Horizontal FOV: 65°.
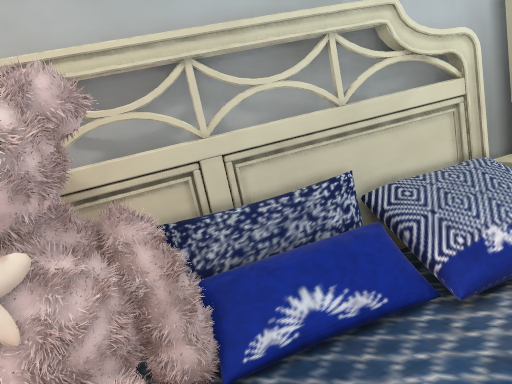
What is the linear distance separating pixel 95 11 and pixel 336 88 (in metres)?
0.76

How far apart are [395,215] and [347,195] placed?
0.16m

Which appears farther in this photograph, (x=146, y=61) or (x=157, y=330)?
(x=146, y=61)

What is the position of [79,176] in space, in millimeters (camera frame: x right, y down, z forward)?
(-486, -43, 1116)

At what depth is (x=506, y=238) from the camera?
1.10 metres

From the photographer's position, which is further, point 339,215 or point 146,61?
point 339,215

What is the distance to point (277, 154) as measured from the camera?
129.8cm

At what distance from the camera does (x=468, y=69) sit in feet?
4.78

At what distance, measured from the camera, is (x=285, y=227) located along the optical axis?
48.05 inches

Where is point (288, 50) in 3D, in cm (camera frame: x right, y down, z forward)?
(10.8, -47.2, 135.1)

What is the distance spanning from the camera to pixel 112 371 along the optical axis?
819 millimetres

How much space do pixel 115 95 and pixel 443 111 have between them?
1.13 m

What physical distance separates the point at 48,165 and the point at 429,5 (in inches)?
55.21

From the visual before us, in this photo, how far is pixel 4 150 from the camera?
710mm

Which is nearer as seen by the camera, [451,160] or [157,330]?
[157,330]

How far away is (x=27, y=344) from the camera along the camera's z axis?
69.8 centimetres

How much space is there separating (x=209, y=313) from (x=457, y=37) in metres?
1.25

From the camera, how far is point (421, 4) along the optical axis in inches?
58.12

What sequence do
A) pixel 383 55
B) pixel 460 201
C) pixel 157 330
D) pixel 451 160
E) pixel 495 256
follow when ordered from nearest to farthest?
1. pixel 157 330
2. pixel 495 256
3. pixel 460 201
4. pixel 383 55
5. pixel 451 160

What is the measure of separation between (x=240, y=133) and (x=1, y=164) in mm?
676

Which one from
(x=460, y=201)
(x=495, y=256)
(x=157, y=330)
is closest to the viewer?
(x=157, y=330)

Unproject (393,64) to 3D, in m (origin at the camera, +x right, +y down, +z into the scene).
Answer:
(0.502, -0.466, 1.480)

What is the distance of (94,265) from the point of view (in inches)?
33.32
